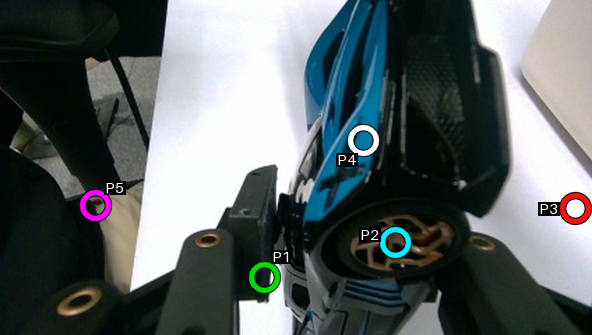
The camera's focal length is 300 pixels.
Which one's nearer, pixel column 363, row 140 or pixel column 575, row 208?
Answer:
pixel column 363, row 140
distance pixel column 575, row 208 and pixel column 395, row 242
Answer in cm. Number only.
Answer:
19.9
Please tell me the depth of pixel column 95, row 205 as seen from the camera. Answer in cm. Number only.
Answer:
32.8
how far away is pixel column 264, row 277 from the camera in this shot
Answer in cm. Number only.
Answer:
7.4
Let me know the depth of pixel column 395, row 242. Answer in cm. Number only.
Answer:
5.9
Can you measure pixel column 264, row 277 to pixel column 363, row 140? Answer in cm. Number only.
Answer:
4.2
